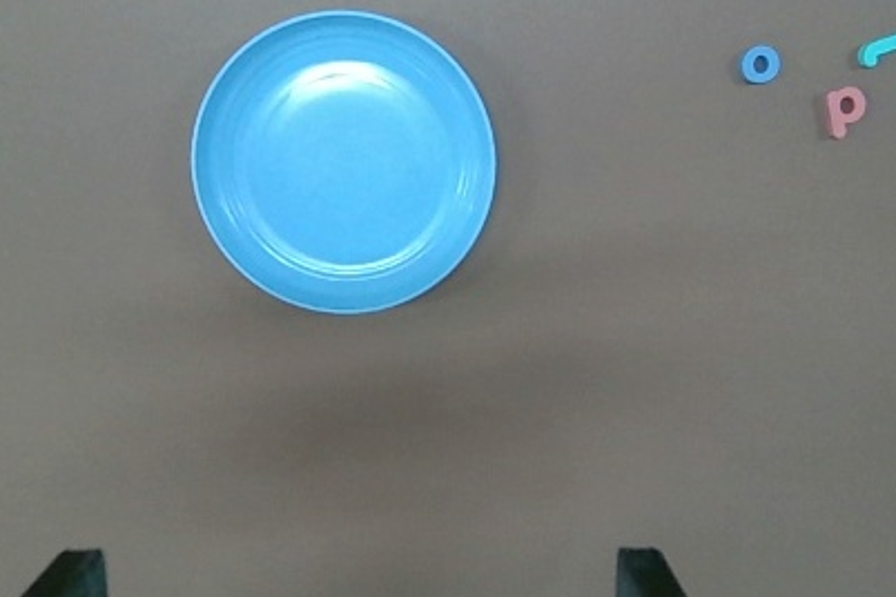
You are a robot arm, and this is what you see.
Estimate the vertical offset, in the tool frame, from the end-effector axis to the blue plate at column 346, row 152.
up by 85mm
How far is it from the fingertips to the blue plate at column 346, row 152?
431mm
